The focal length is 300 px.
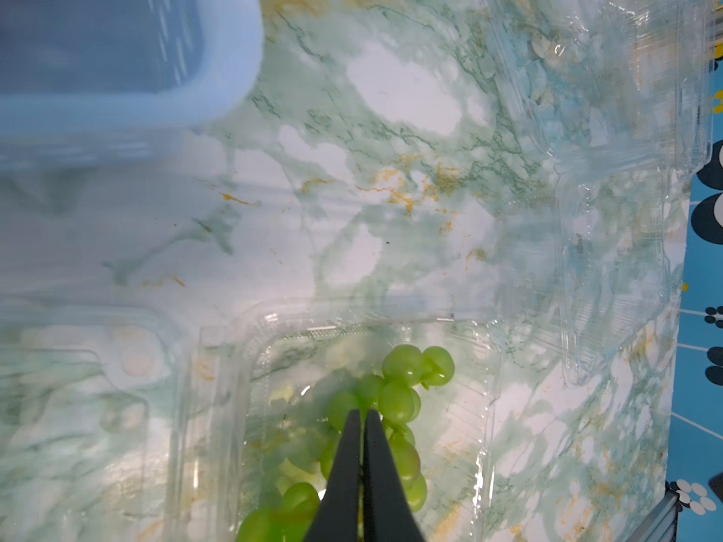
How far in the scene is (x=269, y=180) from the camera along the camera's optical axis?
5.60 inches

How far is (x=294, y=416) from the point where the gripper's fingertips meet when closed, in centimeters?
7.8

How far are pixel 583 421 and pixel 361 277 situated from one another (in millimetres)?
329

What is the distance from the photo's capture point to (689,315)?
1.751 ft

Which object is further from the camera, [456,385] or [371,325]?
[456,385]

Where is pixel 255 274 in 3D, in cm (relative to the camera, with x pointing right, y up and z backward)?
(-5.0, -0.1, -14.4)

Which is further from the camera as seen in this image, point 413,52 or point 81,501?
point 413,52

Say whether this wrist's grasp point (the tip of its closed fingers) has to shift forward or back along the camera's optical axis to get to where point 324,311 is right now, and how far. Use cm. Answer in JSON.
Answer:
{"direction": "forward", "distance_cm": 6.7}

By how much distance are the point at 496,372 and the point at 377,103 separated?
210mm

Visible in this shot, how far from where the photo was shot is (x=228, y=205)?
0.440 feet

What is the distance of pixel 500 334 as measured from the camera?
24.9 centimetres

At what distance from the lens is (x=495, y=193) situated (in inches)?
9.01

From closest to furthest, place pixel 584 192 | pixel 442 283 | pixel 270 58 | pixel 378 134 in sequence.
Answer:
1. pixel 270 58
2. pixel 378 134
3. pixel 442 283
4. pixel 584 192

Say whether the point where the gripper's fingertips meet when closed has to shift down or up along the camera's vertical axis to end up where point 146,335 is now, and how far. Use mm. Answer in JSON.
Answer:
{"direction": "up", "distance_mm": 21}

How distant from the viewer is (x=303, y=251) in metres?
0.155

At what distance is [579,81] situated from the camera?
0.276 m

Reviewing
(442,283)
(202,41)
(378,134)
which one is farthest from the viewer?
(442,283)

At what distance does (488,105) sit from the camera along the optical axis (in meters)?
0.216

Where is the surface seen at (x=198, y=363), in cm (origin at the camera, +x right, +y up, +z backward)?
(-7.2, -3.8, -13.5)

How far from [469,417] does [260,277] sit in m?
0.189

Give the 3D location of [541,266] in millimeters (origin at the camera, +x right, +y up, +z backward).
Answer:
(158, 4, -270)

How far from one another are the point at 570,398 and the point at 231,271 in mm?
351

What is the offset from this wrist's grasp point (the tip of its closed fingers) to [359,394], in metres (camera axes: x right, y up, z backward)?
(0.000, -0.020, -0.079)

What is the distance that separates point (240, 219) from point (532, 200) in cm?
23.2

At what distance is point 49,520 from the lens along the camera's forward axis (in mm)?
116

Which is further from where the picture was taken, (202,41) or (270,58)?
(270,58)

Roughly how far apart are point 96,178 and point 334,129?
4.06 inches
